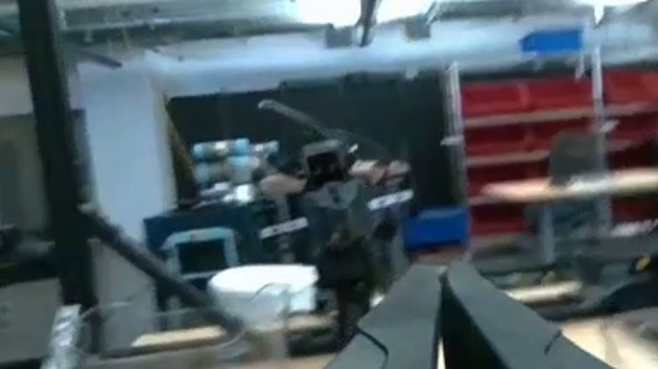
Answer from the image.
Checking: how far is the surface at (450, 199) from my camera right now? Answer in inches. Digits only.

179.1

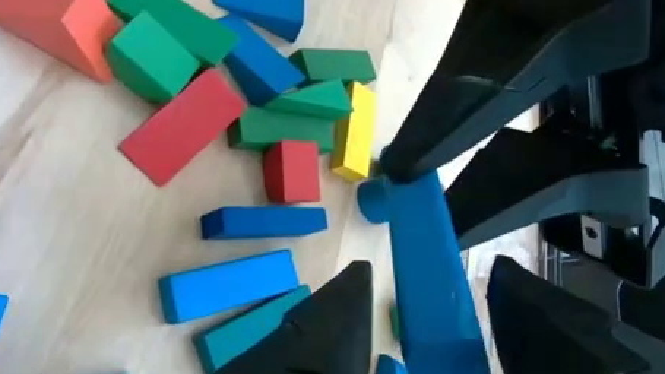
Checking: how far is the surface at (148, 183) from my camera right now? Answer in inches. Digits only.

10.2

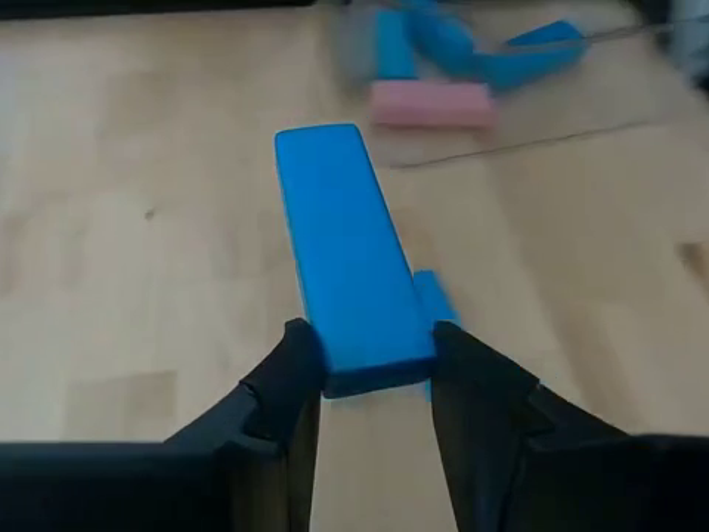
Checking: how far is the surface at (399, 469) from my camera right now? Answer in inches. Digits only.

8.1

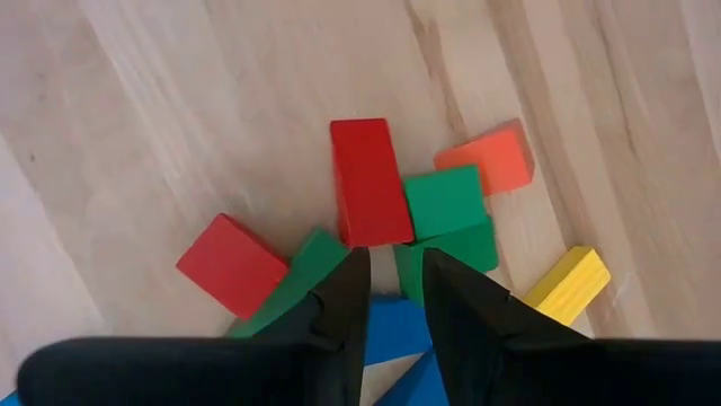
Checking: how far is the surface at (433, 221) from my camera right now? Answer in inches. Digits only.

6.9

